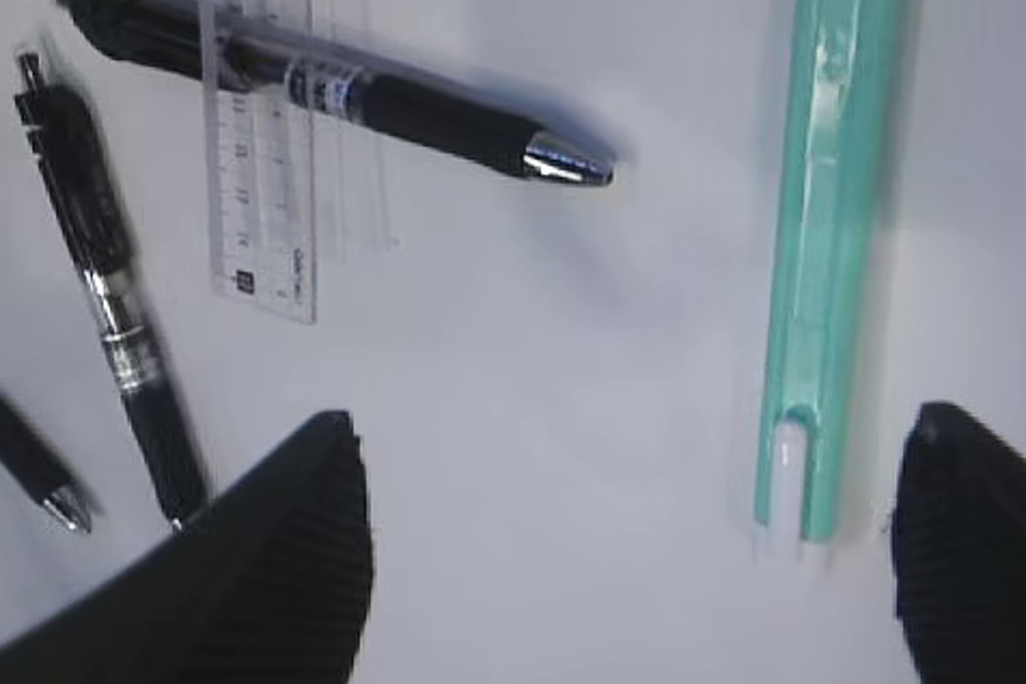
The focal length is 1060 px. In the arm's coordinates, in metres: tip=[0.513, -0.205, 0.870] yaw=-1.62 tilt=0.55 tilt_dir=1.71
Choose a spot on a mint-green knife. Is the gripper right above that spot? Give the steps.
Mint-green knife: at (837, 184)
Where the gripper would land: (833, 190)
Error right in the image ≈ 0.000 m
Error up in the image ≈ 0.001 m
Image right, in the arm's axes = (cos(yaw), sin(yaw)) = (cos(-1.62), sin(-1.62)) = (-0.049, -0.999)
Image up, in the arm's axes = (-sin(yaw), cos(yaw)) = (0.999, -0.049)
Move = error right × image right + error up × image up = 0.000 × (-0.049, -0.999) + 0.001 × (0.999, -0.049) = (0.001, 0.000) m
Goal = tip + move = (0.513, -0.205) + (0.001, 0.000) = (0.514, -0.205) m
Distance to move = √(0.001² + 0.000²) = 0.001 m
Lined up (within 0.02 m)? 0.001 < 0.02, so yes
